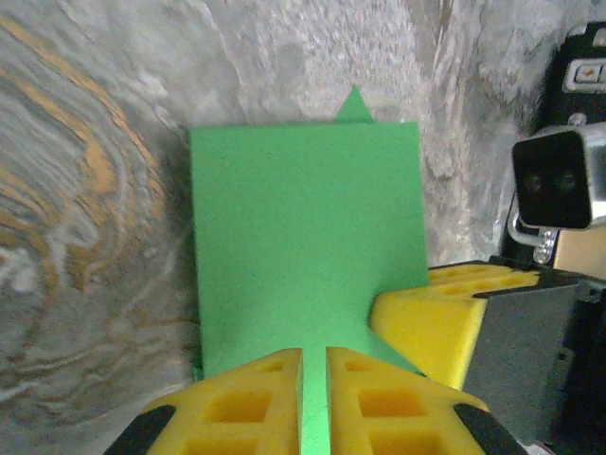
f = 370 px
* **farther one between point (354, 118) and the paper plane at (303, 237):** point (354, 118)
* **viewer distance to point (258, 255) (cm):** 9.8
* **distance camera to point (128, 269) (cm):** 7.9
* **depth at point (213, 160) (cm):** 8.5
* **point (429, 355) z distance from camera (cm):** 12.1
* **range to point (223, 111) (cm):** 8.8
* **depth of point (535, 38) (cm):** 27.8
